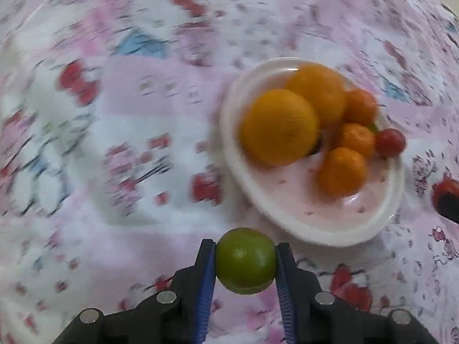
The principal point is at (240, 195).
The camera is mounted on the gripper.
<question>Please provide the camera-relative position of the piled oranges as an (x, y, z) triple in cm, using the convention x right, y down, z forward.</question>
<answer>(2.6, -4.3, 18.7)</answer>
